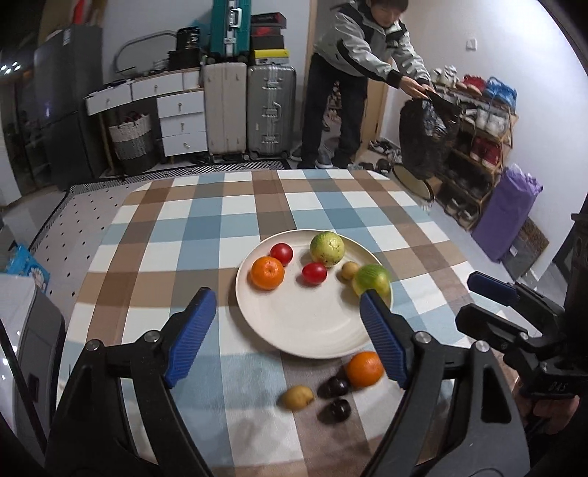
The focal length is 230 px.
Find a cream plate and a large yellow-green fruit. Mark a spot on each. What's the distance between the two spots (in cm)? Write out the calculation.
Cream plate: pixel (305, 330), depth: about 27.1 cm
Large yellow-green fruit: pixel (327, 248), depth: about 32.3 cm
Offset across the image: about 10.8 cm
Depth offset = 32.3 - 27.1 = 5.2 cm
Distance = sqrt(offset across the image^2 + depth offset^2) = sqrt(10.8^2 + 5.2^2) = 12.0 cm
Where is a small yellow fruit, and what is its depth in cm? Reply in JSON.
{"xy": [296, 397], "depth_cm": 18.3}
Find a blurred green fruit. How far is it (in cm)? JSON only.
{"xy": [372, 280], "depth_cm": 27.7}
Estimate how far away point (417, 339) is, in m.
0.073
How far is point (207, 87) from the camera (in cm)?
138.9
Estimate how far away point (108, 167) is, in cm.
167.2
